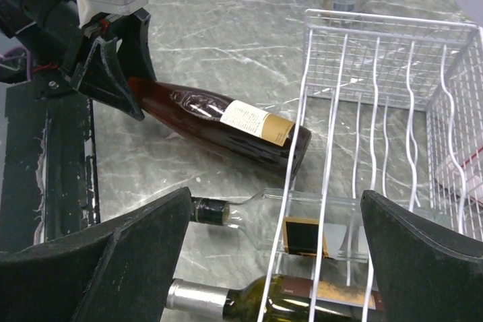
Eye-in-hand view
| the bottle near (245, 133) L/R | Left. |
